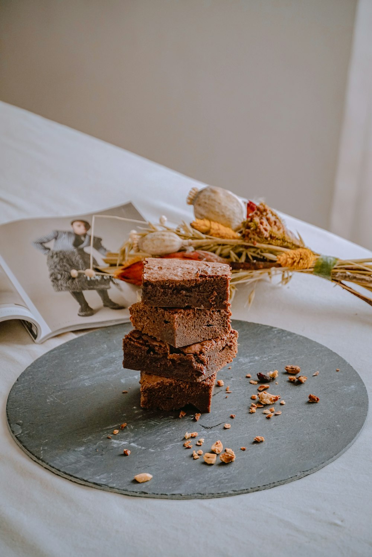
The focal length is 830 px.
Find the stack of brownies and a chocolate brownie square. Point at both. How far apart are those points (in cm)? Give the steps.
Stack of brownies: pixel (180, 333), depth ≈ 59.2 cm
Chocolate brownie square: pixel (179, 357), depth ≈ 59.3 cm
Gap across the image ≈ 1.7 cm
Depth gap = 59.3 - 59.2 = 0.1 cm
Distance = sqrt(gap across the image^2 + depth gap^2) = sqrt(1.7^2 + 0.1^2) = 1.7 cm
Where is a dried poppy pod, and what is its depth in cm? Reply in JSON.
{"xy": [217, 206], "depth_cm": 79.2}
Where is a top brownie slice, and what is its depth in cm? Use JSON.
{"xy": [185, 284], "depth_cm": 58.7}
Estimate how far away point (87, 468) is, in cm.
52.7
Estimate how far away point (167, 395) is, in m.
0.60
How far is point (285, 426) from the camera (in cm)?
57.2
